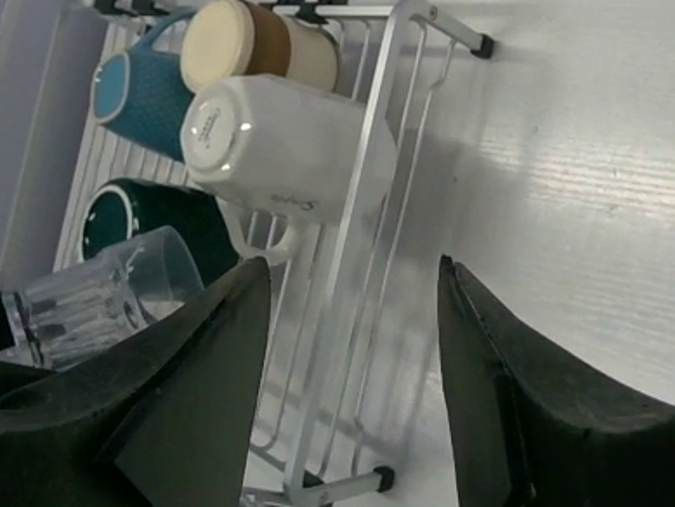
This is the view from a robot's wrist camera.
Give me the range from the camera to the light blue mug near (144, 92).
I'd say 44.9 cm.
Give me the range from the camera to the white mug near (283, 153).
I'd say 36.2 cm.
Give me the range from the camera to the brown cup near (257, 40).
I'd say 41.1 cm.
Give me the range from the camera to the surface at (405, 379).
I'd say 46.5 cm.
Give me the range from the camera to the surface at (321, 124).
I'd say 37.5 cm.
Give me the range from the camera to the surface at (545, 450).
I'd say 5.7 cm.
